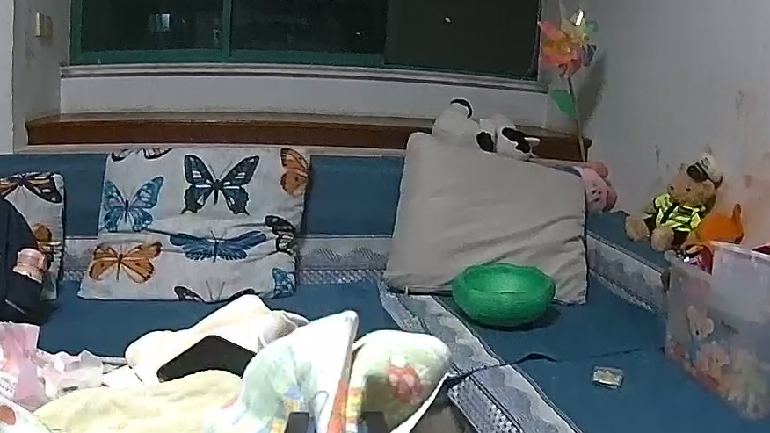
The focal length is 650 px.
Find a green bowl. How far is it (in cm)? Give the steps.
Location: (499, 291)
Edge pixels: (450, 296), (554, 296)
Apparent size = 554 - 450 = 104 px
Real size ~ 26.8 cm
Depth = focal length * real size / apparent size = 650 * 26.8 / 104 = 167.5 cm
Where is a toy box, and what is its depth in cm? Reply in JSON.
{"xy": [764, 338], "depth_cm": 109.3}
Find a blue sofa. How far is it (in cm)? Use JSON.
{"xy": [685, 416], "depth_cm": 110.7}
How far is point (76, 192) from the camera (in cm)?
185.5
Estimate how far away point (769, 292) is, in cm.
109.1
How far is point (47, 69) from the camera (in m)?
2.244
